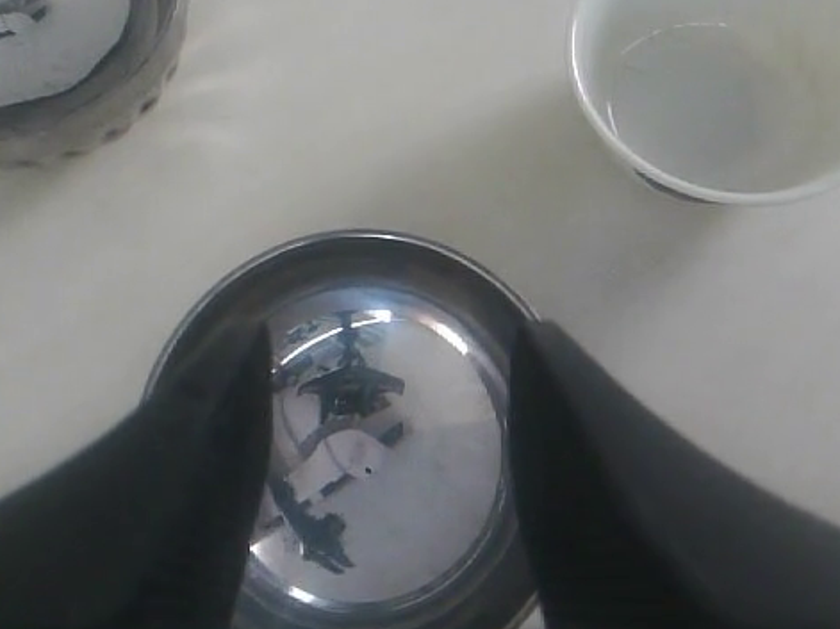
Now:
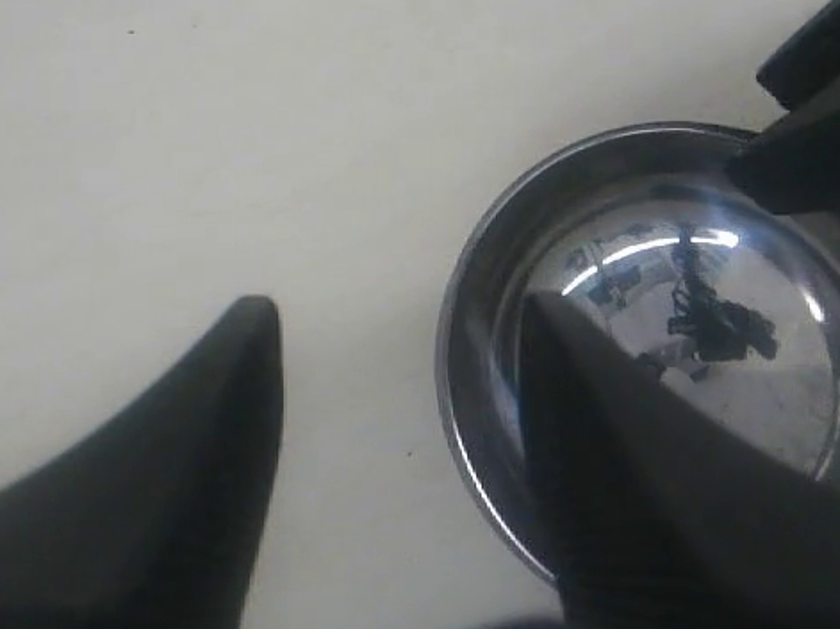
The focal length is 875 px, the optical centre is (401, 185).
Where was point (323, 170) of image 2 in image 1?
[71, 306]
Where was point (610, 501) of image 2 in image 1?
on the gripper
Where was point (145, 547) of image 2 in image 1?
on the gripper
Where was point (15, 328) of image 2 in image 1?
out of view
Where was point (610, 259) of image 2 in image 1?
[293, 356]
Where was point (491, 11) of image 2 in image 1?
[220, 126]
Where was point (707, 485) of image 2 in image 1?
on the gripper
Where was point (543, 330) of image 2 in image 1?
on the gripper
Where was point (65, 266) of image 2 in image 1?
out of view
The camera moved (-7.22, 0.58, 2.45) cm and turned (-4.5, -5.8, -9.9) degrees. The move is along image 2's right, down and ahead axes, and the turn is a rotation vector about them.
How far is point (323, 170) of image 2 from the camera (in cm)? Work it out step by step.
Same point in image 1: (71, 306)
Lens distortion: small
With the camera's turn undone = (71, 306) rotated by (4.5, 5.8, 9.9) degrees = (161, 185)
Disparity in x = 161 - 323 = -162 px
Pixels from centre = 161 - 401 = -240 px
Depth = (focal length * move right - pixels from centre * move ahead) / disparity = (875 * (-7.22) - (-240) * 2.45) / (-162) = (-6317.5 - (-588)) / (-162) = -5729.5 / (-162) = 35.4 cm
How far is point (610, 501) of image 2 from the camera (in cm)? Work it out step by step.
Same point in image 1: it moves with the camera, so can't triangulate
Depth ≈ 7.0 cm
